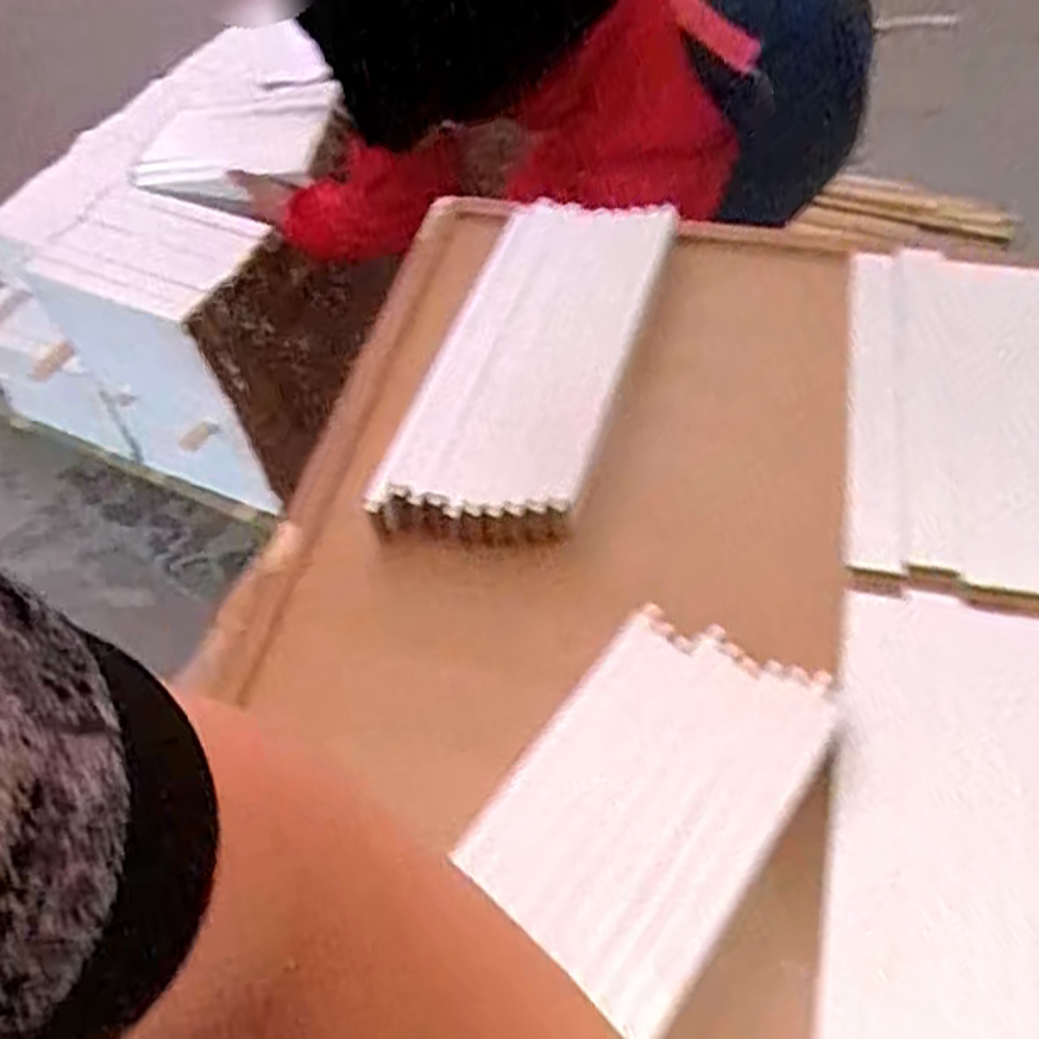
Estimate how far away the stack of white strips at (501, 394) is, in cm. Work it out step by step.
Edges: (605, 211), (452, 536)
Physical size ≈ 19.1 cm
Apparent size = √((605 − 452)² + (536 − 211)²) = 359 px
Focal length ≈ 1020 px
Depth = focal length × physical size ÷ apparent size = 1020 × 19.1 ÷ 359 = 54.3 cm
